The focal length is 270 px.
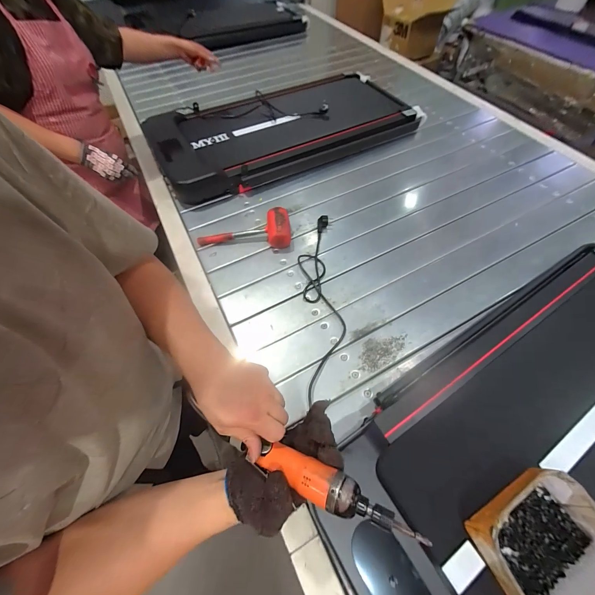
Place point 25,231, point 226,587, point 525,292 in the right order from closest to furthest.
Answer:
point 25,231, point 525,292, point 226,587

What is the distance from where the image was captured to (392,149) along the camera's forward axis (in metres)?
1.223

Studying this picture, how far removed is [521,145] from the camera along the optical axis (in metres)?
1.319

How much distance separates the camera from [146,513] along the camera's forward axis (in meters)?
0.327

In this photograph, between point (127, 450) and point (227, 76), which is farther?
point (227, 76)

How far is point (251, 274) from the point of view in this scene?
0.838 metres

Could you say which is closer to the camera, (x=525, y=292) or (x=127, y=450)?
(x=127, y=450)

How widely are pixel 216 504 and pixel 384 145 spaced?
1394mm

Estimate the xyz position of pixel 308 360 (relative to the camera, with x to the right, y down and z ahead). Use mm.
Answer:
(29, 162, 687)

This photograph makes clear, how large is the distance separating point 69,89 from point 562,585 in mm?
1498

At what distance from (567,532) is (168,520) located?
0.640 meters

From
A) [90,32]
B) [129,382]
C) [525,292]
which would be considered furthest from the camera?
[90,32]

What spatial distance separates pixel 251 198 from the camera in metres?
1.020

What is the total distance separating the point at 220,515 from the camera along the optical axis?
0.324 m

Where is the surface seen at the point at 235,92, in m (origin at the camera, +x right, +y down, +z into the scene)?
(-0.356, -1.187, 1.538)

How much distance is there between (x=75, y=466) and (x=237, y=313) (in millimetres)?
515

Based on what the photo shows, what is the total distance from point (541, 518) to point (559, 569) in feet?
0.209

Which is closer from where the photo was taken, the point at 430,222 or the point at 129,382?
the point at 129,382

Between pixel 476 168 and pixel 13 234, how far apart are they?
1472 mm

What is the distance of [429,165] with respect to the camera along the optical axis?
1.165m

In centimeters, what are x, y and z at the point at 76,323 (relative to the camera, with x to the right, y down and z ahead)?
(-20.9, 2.4, 25.2)

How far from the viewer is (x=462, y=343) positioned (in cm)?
67.2

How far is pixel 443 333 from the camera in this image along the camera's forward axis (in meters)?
0.733
